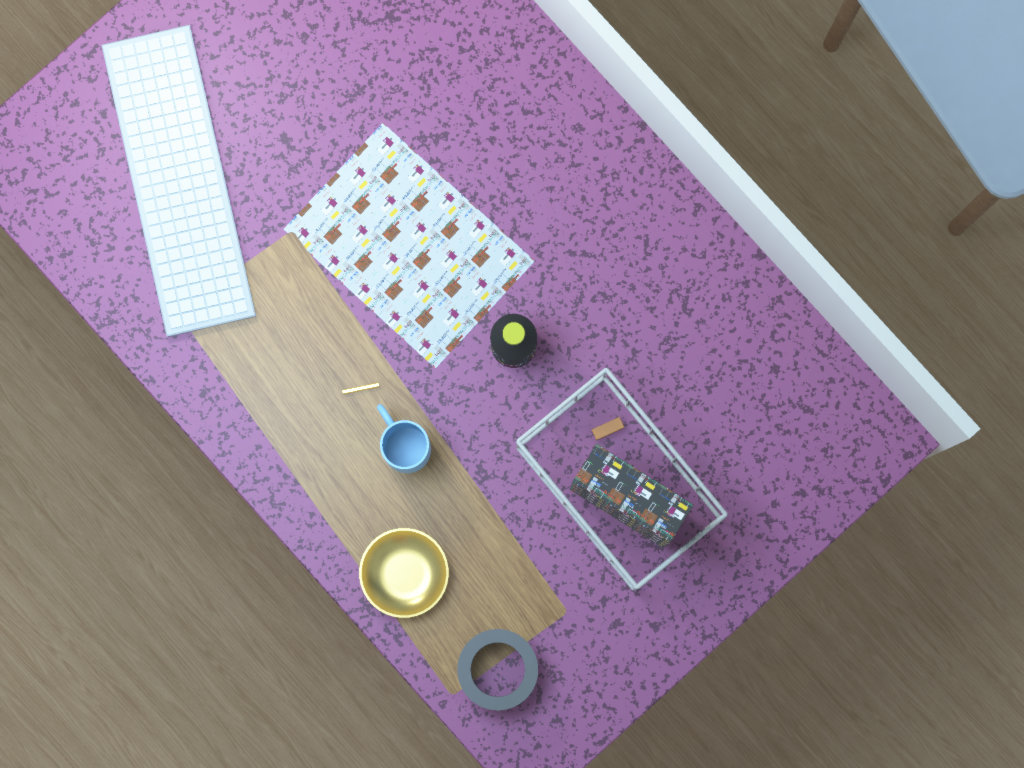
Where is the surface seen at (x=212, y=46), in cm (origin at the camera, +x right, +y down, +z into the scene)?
(-43.3, -48.8, 407.8)

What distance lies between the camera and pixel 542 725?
156.98 inches

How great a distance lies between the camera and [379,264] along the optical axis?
404.8cm

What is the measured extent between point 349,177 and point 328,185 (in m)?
0.032

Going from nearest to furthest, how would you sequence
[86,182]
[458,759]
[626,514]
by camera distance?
[626,514]
[86,182]
[458,759]

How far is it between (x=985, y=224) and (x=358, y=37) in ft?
4.188

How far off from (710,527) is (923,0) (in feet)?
3.253

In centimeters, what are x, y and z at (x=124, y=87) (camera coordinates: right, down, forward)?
(-55.7, -42.6, 405.5)

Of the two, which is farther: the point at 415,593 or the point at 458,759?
the point at 458,759

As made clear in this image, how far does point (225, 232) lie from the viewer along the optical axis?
4.035m

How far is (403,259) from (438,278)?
5.7cm

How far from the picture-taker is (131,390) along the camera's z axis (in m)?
4.777

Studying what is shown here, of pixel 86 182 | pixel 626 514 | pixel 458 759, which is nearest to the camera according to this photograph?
pixel 626 514

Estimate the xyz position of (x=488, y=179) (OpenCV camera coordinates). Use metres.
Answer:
(-0.034, -0.294, 4.060)

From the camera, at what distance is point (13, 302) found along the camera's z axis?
15.718ft

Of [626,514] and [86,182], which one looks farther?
[86,182]

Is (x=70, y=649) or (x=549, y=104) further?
(x=70, y=649)

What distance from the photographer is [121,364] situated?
15.685 feet

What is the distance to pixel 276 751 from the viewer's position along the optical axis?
4720 mm

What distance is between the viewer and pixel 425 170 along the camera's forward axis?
13.323ft

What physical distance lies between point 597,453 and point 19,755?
4.615ft

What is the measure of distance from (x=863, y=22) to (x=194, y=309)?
142.3 cm

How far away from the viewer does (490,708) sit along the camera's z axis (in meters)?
3.941
